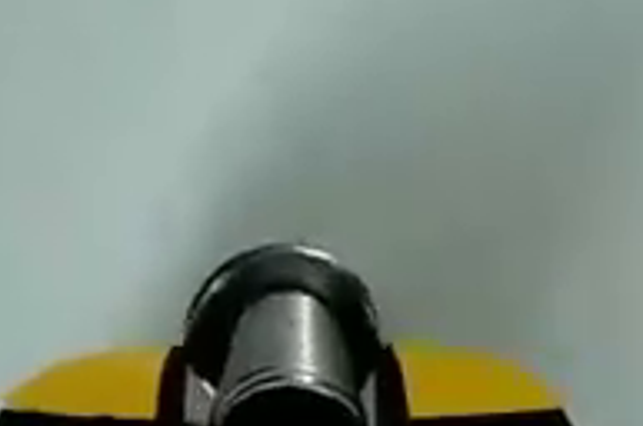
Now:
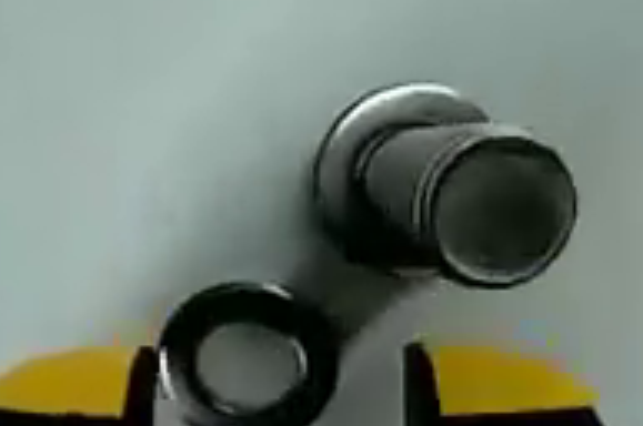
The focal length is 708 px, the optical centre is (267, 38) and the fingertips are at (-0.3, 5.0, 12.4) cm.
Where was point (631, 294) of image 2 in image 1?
[607, 300]
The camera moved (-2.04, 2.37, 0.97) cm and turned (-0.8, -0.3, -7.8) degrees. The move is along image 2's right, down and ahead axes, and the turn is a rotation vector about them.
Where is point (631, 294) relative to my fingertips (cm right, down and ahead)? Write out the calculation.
Match in image 1: (607, 300)
Lens distortion: too large to triangulate
Depth ~ 13.4 cm
Right of the camera ~ 8.0 cm
Down from the camera ~ 5.7 cm
Offset = (right, down, depth) - fingertips = (8.0, 5.7, 13.4) - (-0.3, 5.0, 12.4) = (8.3, 0.7, 1.0) cm
Between the fingers? no
